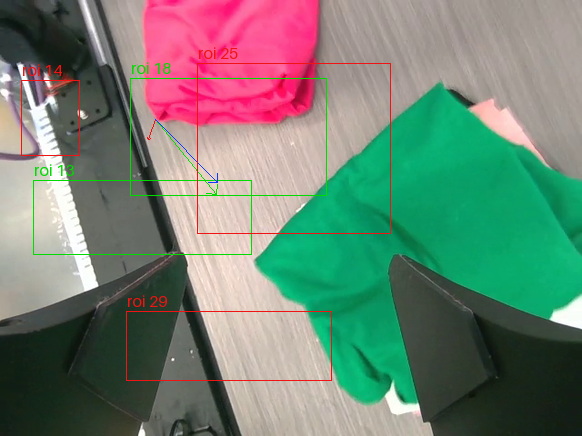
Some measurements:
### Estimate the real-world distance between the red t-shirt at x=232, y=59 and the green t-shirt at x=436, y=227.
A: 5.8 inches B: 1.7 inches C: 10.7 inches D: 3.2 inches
C: 10.7 inches

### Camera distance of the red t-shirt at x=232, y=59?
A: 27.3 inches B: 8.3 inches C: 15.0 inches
C: 15.0 inches

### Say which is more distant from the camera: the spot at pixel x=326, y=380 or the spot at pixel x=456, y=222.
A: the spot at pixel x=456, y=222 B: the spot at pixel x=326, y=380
B: the spot at pixel x=326, y=380

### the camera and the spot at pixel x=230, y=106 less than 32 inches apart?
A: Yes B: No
A: Yes

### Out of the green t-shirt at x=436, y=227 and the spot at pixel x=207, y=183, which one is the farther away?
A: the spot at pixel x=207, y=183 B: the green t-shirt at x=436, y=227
A: the spot at pixel x=207, y=183

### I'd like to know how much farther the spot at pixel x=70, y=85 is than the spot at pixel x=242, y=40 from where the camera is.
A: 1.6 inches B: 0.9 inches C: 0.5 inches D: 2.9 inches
D: 2.9 inches

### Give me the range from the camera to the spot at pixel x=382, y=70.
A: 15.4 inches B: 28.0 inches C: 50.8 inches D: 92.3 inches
A: 15.4 inches

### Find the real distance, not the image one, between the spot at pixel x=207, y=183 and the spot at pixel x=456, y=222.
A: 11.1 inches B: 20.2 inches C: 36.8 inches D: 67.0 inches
A: 11.1 inches

